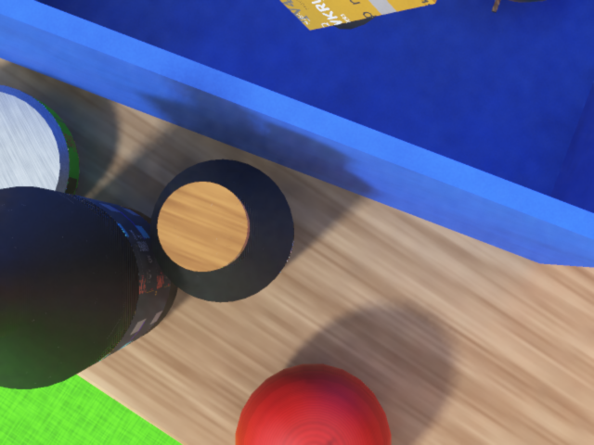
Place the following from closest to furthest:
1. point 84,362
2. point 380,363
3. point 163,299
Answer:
point 84,362
point 163,299
point 380,363

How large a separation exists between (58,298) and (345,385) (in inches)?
8.12

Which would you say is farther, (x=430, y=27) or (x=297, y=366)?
(x=430, y=27)

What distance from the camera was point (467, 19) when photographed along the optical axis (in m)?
0.591

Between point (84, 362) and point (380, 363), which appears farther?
point (380, 363)

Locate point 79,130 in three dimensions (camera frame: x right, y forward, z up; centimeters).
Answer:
(-11.9, 59.3, 5.0)

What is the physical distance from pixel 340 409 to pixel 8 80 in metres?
0.255

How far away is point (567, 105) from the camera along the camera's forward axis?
1.936 ft

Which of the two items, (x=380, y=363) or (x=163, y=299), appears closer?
(x=163, y=299)

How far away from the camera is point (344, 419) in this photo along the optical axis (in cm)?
52.2

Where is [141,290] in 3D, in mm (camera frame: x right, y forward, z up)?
(-64, 447, -28)

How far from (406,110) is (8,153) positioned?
0.211m

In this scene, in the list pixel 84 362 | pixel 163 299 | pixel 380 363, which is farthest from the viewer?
pixel 380 363

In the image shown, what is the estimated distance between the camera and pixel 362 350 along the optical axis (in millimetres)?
590

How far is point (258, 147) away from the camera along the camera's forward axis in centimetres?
53.2

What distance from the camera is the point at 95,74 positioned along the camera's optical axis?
471mm

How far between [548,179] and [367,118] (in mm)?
104

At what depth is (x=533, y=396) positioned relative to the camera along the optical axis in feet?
1.934

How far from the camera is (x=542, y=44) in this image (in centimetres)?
59.1

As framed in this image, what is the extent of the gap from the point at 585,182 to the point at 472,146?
0.271ft

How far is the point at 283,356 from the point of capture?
1.936 ft

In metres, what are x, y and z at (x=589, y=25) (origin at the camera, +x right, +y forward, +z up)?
(0.159, 0.591, 0.107)

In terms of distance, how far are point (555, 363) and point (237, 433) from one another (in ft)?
0.587
